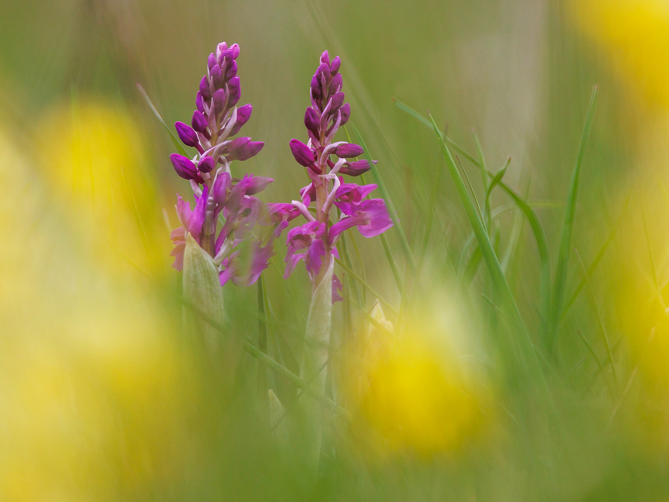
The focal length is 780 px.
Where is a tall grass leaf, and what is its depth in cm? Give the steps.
Location: (489, 257)
Edges: (431, 117), (546, 391)
Size in the image = √((546 − 431)² + (391 − 117)²) = 297 px
Physical size ≈ 7.8 cm
Distance = focal length × physical size / size in the image = 780 × 7.8 / 297 = 20.5 cm
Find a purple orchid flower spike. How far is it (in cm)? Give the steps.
Location: (324, 224)
Edges: (314, 463), (334, 58)
Size in the image = √((334 − 314)² + (463 − 58)²) = 405 px
Physical size ≈ 13.9 cm
Distance = focal length × physical size / size in the image = 780 × 13.9 / 405 = 26.8 cm
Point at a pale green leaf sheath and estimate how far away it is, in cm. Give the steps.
Location: (202, 290)
Edges: (188, 233), (211, 348)
Size in the image = √((211 − 188)² + (348 − 233)²) = 117 px
Physical size ≈ 3.8 cm
Distance = focal length × physical size / size in the image = 780 × 3.8 / 117 = 25.3 cm
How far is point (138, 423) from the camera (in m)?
0.14
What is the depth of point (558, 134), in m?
0.22
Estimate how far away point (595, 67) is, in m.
0.22
